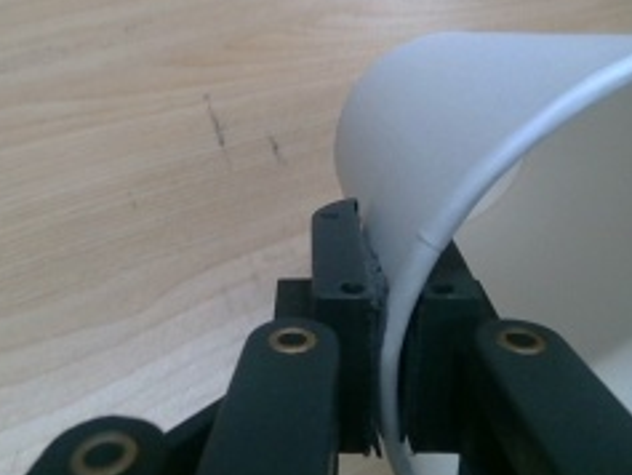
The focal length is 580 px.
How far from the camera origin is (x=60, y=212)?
0.760 ft

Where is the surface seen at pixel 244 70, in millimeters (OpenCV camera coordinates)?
(-34, -78, 269)

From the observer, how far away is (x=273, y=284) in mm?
221

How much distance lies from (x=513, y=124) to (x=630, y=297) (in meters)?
0.112

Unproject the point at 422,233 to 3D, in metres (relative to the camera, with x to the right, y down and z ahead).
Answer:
(0.014, -0.001, 0.078)

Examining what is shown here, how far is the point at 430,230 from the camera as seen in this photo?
0.254ft

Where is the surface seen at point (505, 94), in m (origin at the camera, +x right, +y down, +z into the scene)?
(0.027, -0.020, 0.082)

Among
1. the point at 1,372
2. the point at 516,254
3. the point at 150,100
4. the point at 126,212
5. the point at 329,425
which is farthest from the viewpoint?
the point at 150,100

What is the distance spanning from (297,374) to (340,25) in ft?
0.818

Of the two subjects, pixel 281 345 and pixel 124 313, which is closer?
pixel 281 345

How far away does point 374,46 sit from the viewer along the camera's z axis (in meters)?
0.279

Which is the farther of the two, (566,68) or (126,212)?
(126,212)

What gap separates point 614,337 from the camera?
16.3 centimetres

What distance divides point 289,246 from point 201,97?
0.085m

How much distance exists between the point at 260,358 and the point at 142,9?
26.3 cm

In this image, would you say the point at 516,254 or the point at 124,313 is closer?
the point at 516,254

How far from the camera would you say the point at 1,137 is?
0.809 feet

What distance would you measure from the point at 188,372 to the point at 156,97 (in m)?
0.126

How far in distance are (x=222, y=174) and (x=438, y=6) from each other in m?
0.146

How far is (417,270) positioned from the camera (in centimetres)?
7.9

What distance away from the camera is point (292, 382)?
0.066 meters

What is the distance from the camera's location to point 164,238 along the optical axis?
22.8cm

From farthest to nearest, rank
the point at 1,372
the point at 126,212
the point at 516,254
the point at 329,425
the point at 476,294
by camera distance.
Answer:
1. the point at 126,212
2. the point at 1,372
3. the point at 516,254
4. the point at 476,294
5. the point at 329,425
